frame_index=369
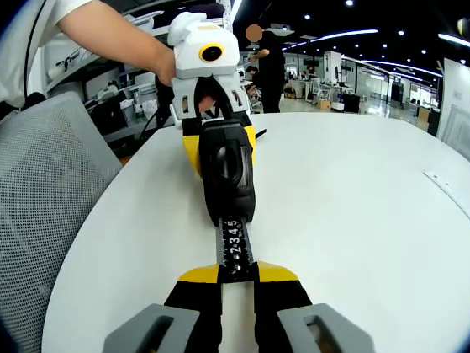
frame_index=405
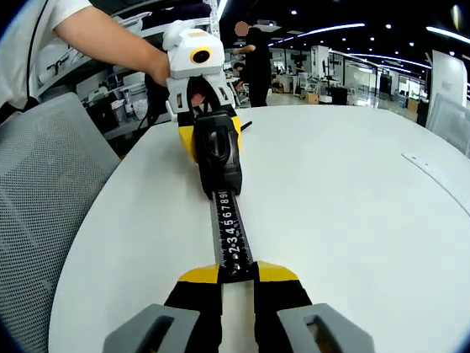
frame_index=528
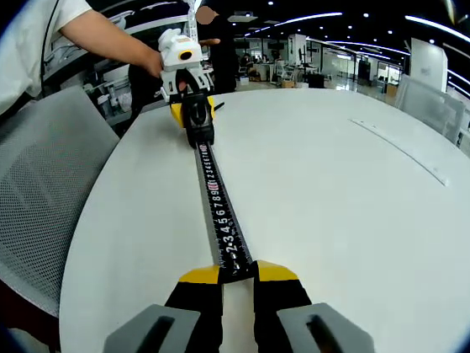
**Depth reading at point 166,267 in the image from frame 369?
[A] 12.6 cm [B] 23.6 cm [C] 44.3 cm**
A

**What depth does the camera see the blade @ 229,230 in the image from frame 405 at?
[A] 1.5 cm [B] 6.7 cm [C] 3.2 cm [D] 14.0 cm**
D

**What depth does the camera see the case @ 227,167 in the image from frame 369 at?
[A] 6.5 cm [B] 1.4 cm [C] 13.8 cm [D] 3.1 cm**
C

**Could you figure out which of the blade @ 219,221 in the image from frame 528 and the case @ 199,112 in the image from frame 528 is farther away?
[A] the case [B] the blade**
A

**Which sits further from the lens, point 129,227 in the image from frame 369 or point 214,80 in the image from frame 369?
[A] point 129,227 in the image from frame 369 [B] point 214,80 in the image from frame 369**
B

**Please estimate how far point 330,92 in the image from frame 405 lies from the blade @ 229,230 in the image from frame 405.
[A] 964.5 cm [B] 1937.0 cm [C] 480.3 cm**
C

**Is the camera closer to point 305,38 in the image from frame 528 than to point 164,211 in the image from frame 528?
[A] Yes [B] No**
B

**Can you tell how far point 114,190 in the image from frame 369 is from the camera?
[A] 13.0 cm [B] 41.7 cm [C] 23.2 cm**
C

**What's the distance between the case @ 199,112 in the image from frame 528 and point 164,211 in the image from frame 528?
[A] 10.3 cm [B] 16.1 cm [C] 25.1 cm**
B

